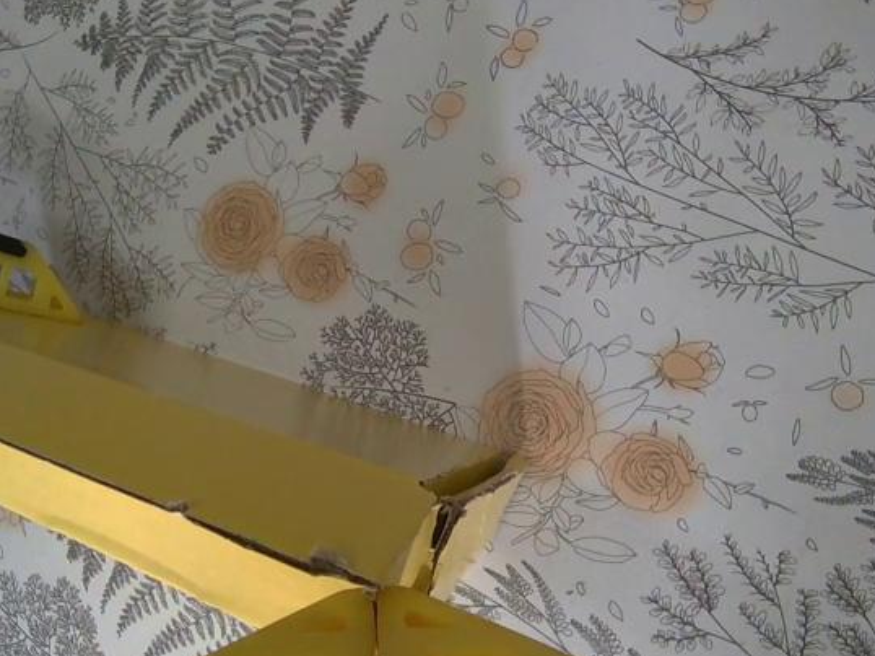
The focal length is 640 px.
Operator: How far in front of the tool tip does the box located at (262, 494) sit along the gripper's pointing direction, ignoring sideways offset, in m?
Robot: 0.014 m.
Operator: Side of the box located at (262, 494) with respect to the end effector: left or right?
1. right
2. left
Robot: 2
